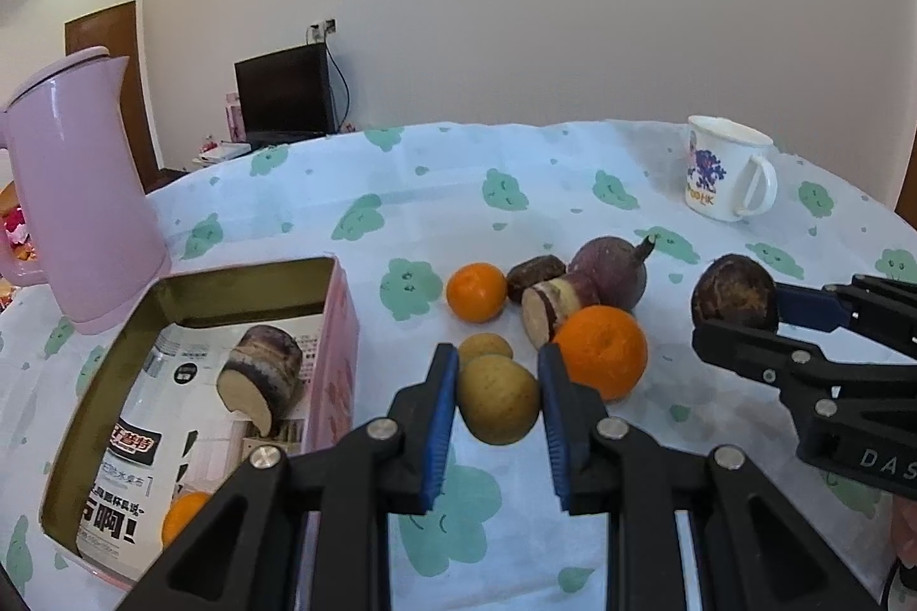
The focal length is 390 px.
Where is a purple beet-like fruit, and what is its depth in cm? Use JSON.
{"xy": [605, 259], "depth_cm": 22.3}
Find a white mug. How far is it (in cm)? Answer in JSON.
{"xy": [725, 167], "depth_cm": 33.6}
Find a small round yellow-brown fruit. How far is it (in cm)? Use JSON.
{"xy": [496, 391], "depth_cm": 10.2}
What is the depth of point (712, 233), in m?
0.341
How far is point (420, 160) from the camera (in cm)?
39.2
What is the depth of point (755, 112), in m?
1.039
